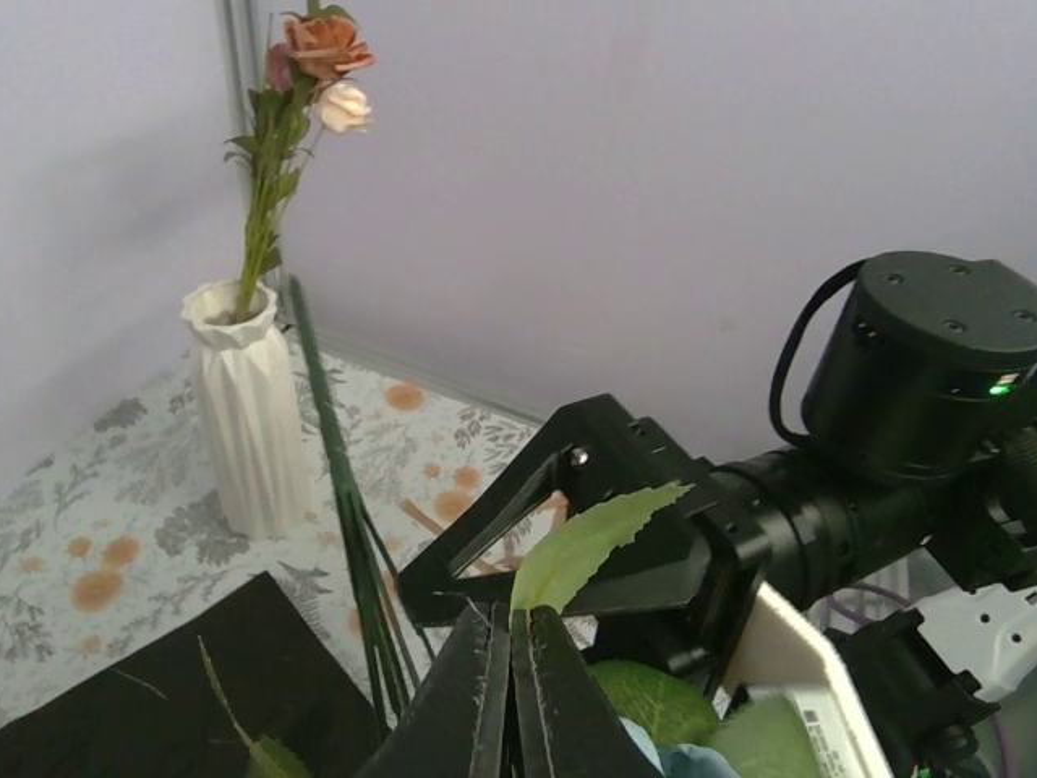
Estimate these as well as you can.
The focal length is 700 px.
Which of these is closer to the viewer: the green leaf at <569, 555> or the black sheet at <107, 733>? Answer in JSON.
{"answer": "green leaf"}
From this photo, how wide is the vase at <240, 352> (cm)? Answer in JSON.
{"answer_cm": 7.7}
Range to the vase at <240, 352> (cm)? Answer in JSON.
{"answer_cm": 52.7}
